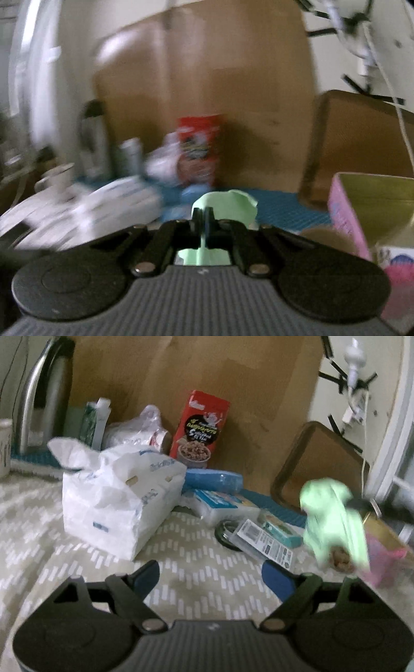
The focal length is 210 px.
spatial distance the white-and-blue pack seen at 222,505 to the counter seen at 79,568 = 185 mm
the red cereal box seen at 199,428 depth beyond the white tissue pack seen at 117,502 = 233 mm
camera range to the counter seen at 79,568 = 137 mm
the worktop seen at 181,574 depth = 175 mm
